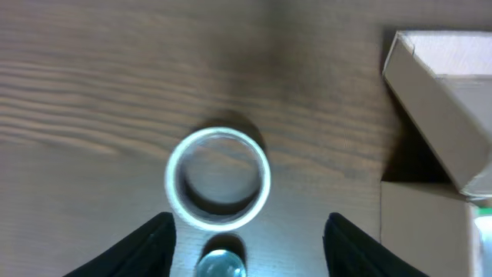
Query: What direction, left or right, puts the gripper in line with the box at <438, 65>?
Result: I'd say right.
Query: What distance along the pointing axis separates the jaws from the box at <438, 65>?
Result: Roughly 16.6 cm ahead of the tips.
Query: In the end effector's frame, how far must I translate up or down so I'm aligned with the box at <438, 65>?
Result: Move 3.2 cm up.
